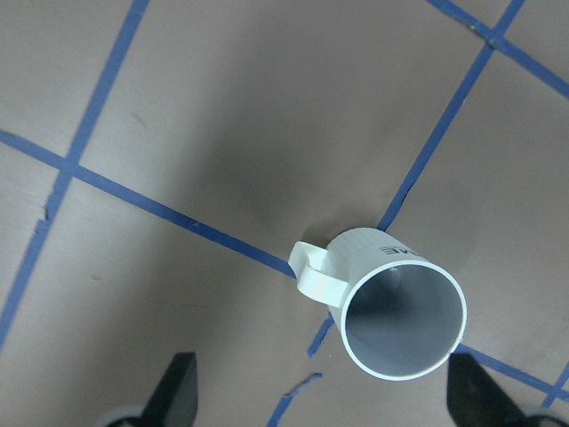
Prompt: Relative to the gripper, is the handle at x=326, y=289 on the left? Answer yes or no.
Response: no

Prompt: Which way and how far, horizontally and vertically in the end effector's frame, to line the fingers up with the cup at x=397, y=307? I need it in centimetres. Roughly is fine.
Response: 8 cm right / 4 cm down

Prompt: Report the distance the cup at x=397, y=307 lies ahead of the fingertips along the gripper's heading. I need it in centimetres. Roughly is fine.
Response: 17 cm

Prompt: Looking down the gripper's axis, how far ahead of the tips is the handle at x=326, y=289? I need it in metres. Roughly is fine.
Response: 0.10 m

